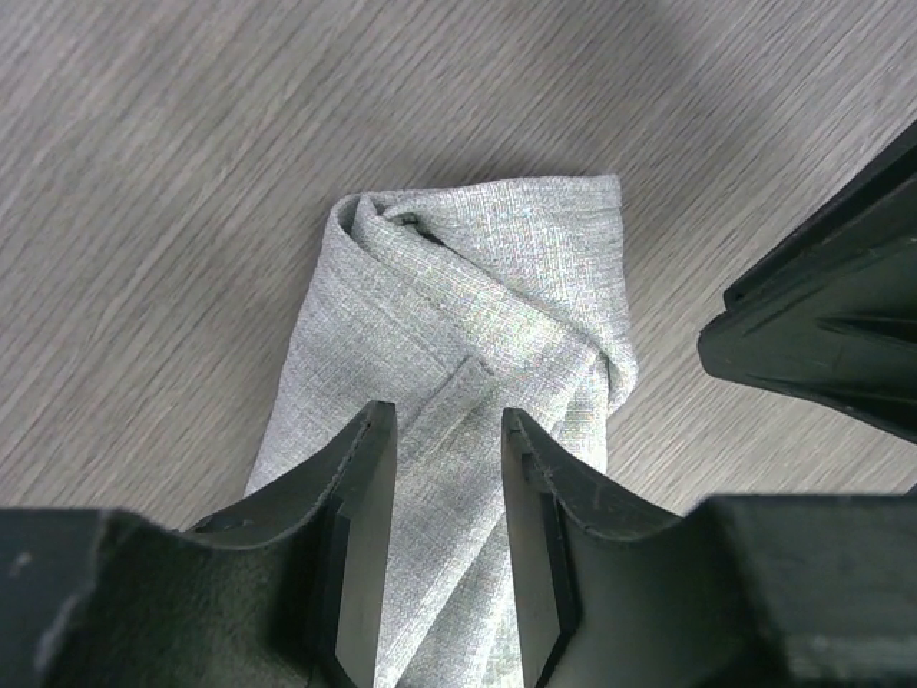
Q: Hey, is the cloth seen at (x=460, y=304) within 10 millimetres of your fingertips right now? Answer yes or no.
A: No
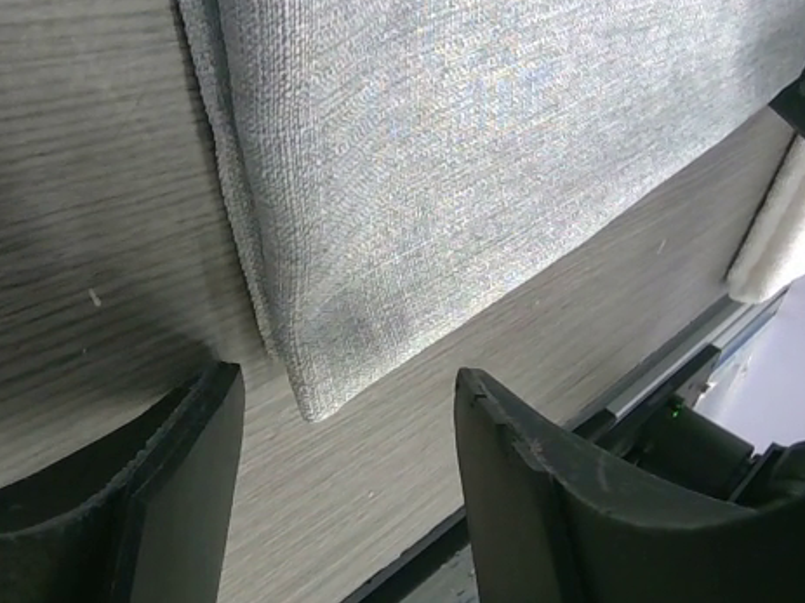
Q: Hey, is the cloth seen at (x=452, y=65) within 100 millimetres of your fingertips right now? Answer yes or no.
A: Yes
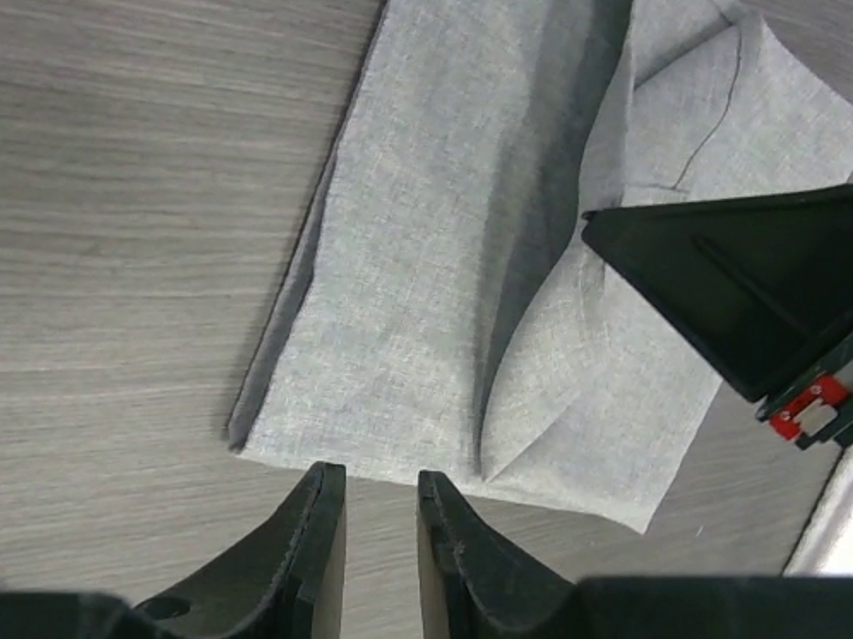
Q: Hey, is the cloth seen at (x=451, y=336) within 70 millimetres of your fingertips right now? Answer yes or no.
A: No
